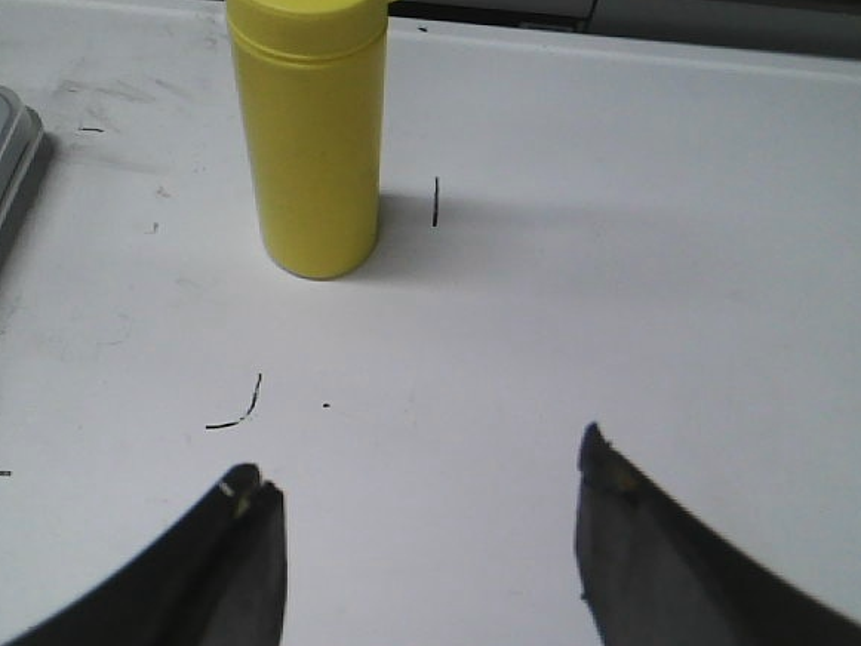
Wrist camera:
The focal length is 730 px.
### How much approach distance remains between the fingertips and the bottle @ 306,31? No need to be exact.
18cm

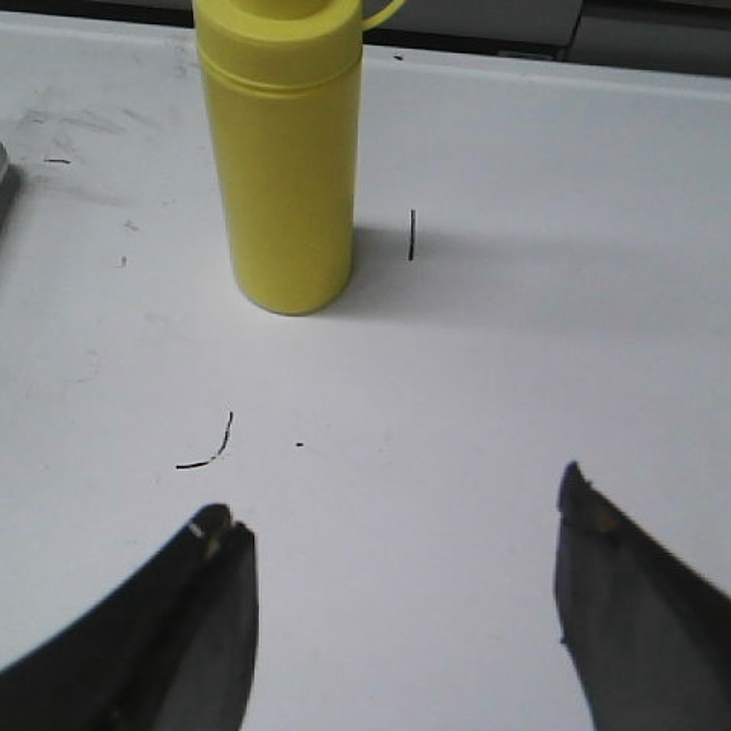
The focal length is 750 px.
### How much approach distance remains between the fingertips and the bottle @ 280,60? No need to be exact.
18cm

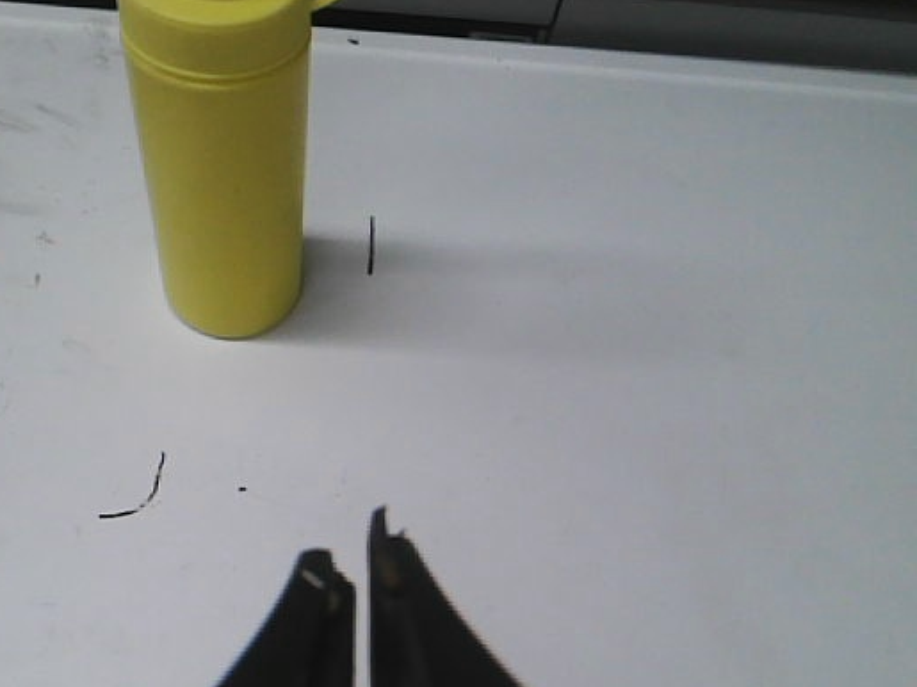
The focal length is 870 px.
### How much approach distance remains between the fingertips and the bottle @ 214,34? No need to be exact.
18cm

